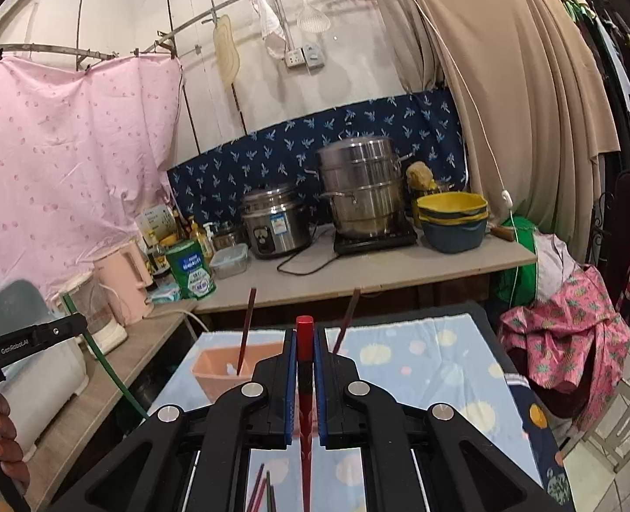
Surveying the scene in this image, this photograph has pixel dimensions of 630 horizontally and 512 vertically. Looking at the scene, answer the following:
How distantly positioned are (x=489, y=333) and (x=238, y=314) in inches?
27.60

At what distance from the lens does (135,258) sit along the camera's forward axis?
27.72 inches

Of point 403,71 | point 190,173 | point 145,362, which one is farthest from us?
point 190,173

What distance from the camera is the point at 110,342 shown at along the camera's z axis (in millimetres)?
582

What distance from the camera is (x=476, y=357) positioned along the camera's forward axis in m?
0.40

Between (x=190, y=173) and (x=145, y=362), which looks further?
(x=190, y=173)

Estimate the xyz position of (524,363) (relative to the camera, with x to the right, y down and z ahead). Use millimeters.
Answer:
(664, 325, 612)

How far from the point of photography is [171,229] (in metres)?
1.25

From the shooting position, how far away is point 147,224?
110.0cm

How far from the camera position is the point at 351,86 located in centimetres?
110.3

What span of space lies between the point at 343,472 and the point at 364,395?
12.50 inches

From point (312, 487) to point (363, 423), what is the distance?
32.0cm

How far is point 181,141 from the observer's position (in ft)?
4.18

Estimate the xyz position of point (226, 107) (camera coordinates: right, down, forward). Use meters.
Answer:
(-0.448, -0.772, 1.192)

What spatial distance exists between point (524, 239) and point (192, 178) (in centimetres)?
149.6

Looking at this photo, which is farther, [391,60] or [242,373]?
[391,60]

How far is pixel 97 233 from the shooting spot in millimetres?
790

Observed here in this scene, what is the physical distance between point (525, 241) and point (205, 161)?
1.43 meters

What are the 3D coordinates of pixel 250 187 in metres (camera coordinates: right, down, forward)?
(-0.306, -0.330, 1.240)

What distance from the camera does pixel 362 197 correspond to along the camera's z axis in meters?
0.82

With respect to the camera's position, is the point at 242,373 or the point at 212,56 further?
the point at 212,56

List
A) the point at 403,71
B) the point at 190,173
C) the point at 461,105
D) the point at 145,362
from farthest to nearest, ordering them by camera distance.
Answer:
the point at 190,173, the point at 403,71, the point at 461,105, the point at 145,362

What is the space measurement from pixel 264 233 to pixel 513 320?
3.104 ft
